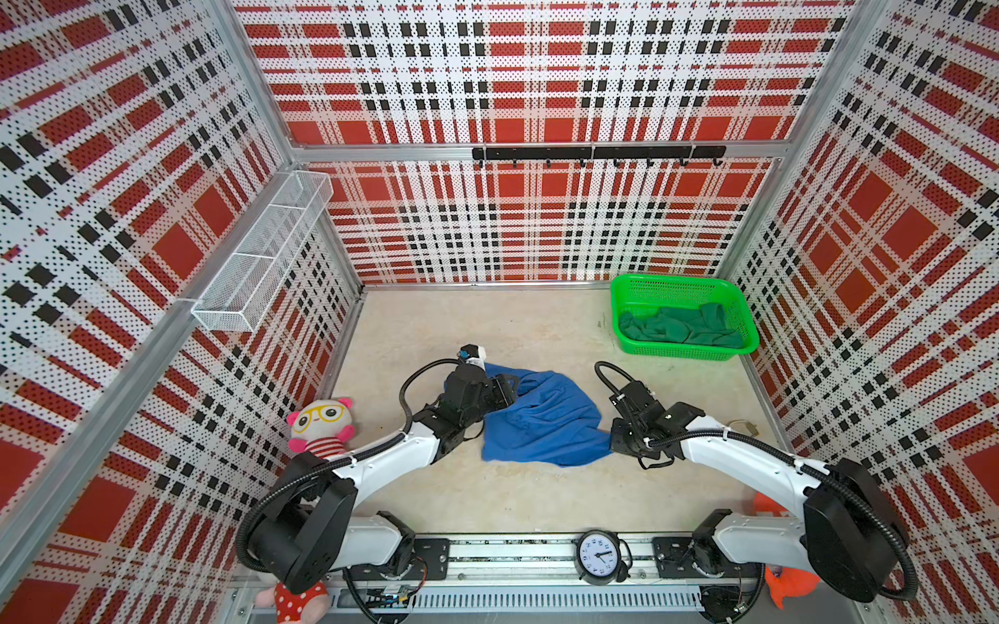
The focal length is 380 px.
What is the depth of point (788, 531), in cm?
51.4
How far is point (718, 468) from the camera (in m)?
0.550
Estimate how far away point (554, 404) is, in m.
0.936
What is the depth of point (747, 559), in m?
0.593
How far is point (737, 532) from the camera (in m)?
0.600
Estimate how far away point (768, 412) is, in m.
0.998
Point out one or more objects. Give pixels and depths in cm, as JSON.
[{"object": "green plastic basket", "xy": [630, 294], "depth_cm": 114.5}, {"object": "green tank top", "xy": [705, 325], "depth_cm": 110.9}]
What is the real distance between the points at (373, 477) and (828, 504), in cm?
53.1
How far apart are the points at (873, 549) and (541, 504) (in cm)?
55.0
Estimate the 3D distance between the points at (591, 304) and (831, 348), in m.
0.595
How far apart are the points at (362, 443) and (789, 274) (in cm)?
112.0
